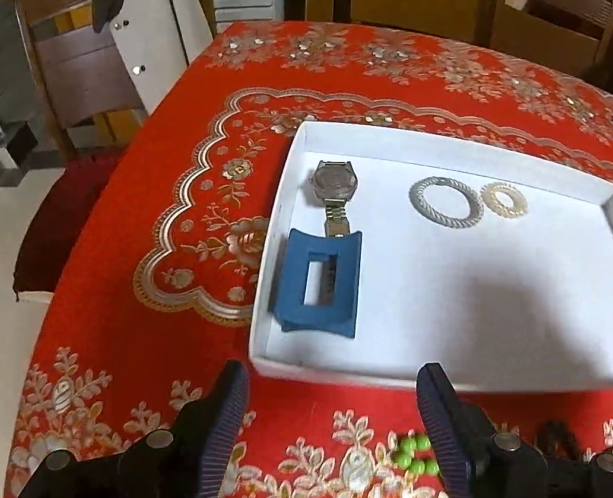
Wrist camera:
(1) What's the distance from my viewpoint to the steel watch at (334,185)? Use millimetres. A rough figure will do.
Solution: 273 mm
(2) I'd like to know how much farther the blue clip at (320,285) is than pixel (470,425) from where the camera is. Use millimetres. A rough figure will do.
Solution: 169 mm
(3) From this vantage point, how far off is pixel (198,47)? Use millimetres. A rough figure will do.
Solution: 724 mm
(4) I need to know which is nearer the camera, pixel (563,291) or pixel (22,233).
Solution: pixel (563,291)
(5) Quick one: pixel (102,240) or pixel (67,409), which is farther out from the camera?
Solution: pixel (102,240)
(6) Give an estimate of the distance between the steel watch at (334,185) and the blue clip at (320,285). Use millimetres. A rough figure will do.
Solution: 78 mm
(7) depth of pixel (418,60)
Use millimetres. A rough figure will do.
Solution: 450 mm
